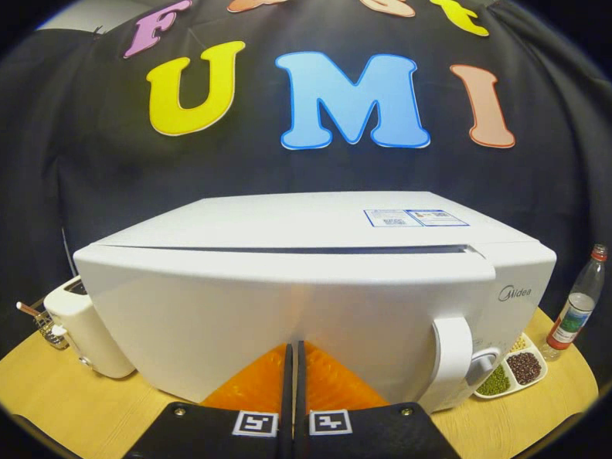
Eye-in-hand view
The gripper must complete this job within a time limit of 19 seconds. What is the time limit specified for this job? 19 seconds.
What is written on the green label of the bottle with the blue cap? The bottle's cap is red, not blue.
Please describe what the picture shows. A gripper with orange fingers faces a white microwave on a wooden table, with a toaster on the left, a divided tray and a bottle on the right, and colourful letters on a black cloth behind.
What's the distance to the spot at pixel <431, 138> from the camera position in centimetres? Roughly is fine. Just the number. 51
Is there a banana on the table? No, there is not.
